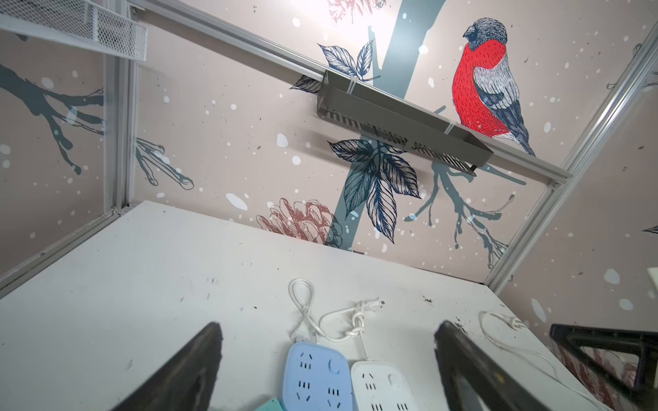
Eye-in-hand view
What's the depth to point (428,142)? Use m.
0.485 m.
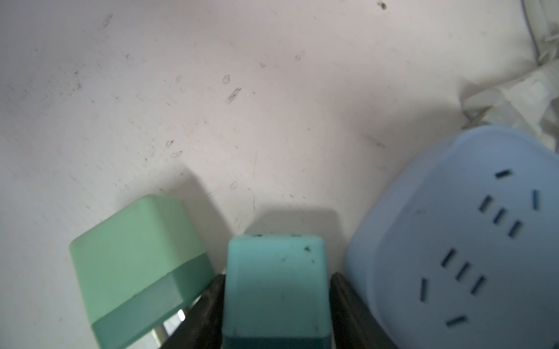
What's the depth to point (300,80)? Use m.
0.115 m.
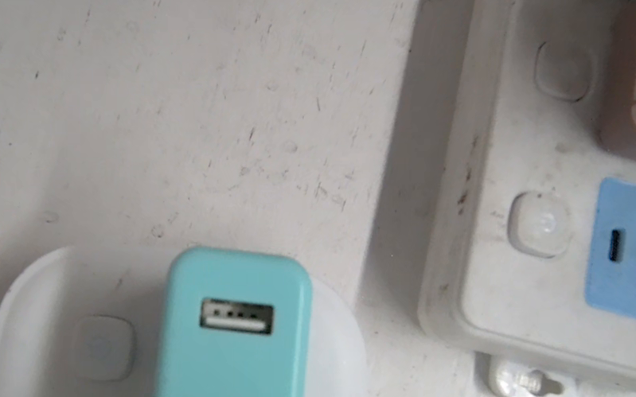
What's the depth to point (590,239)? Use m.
0.157 m.
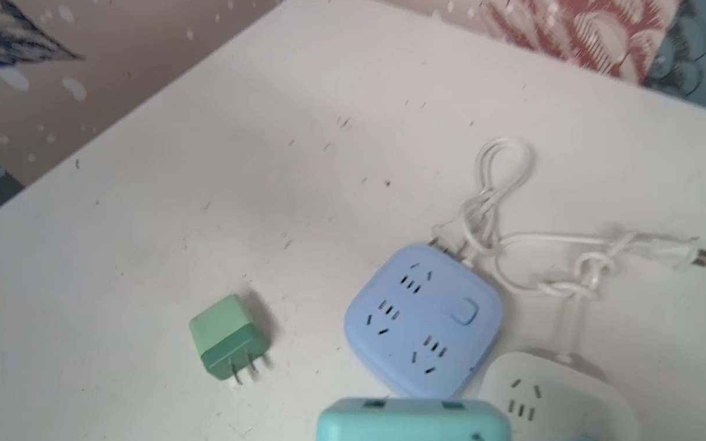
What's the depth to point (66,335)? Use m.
0.359 m.
